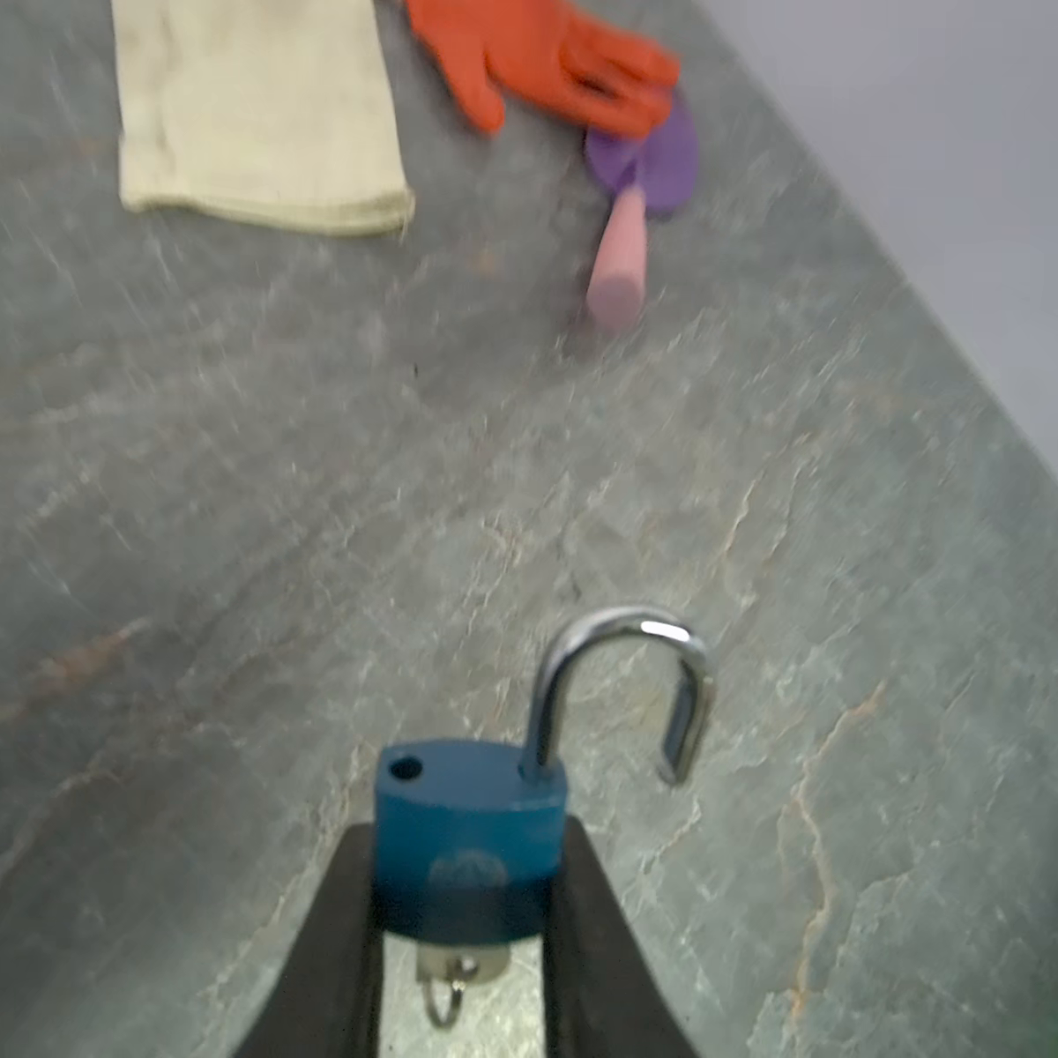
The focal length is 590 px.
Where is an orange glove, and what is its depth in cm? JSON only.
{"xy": [581, 68], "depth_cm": 34.6}
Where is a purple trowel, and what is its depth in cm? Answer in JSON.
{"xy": [645, 170], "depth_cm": 34.7}
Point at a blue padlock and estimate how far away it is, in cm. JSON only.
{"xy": [469, 802], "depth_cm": 7.2}
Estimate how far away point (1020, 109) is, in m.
0.373
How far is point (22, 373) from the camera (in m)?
0.217
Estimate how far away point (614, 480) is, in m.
0.275
